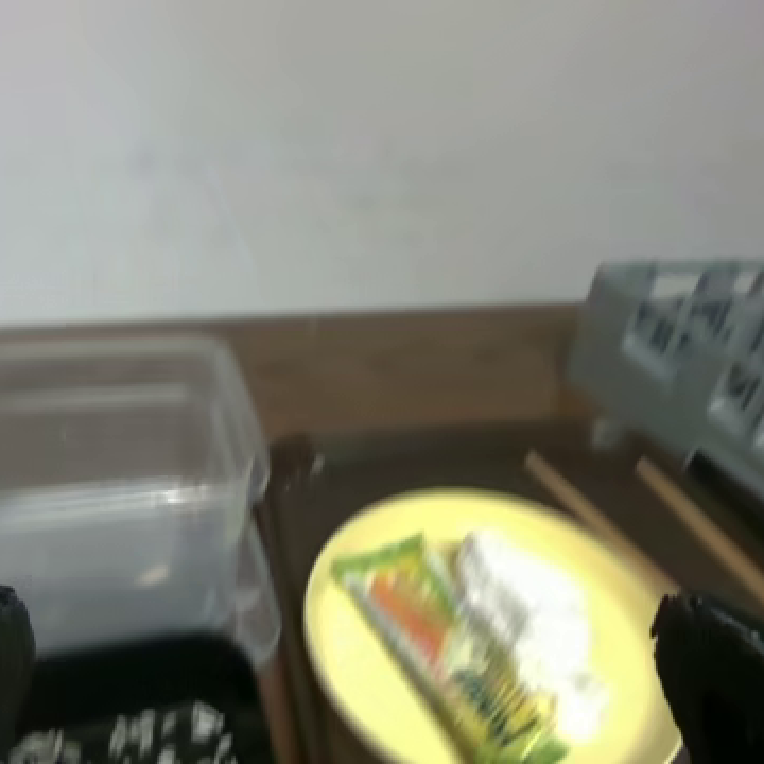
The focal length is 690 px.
**does the tool need to go right to center on the plate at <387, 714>**
yes

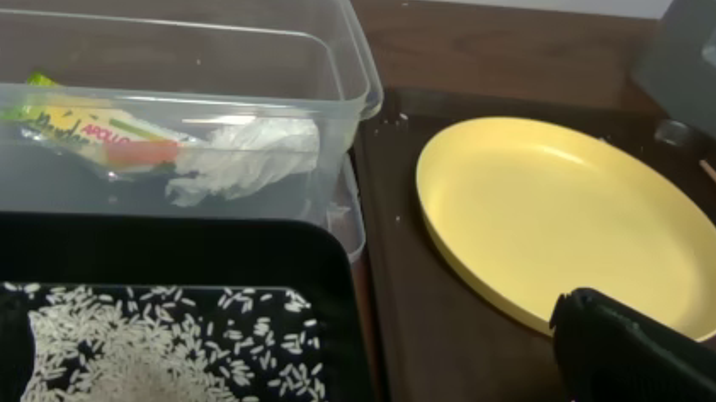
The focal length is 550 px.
**does the tool need to go right to center on the plate at <555, 218>**
yes

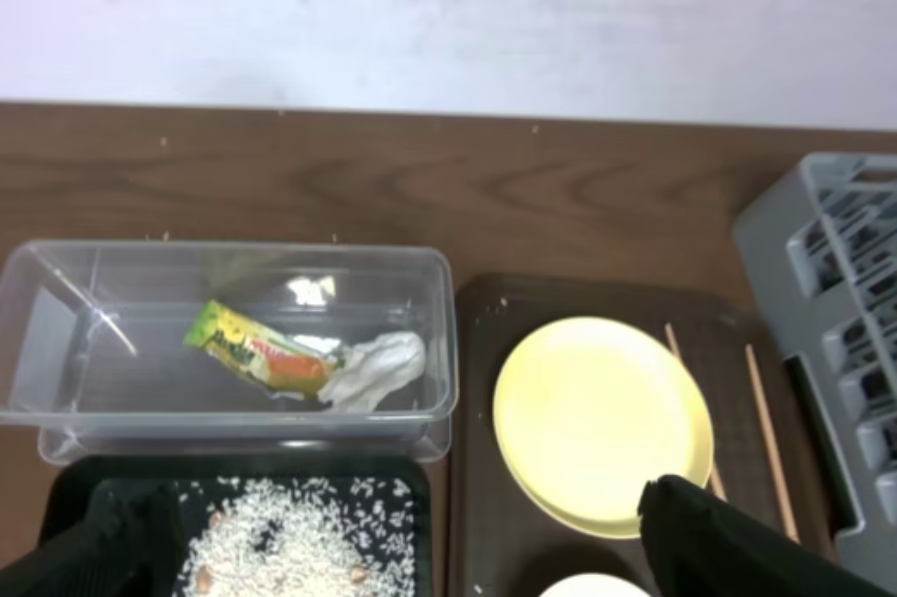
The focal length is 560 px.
**does the tool need to go right to center on the plate at <601, 420>**
yes

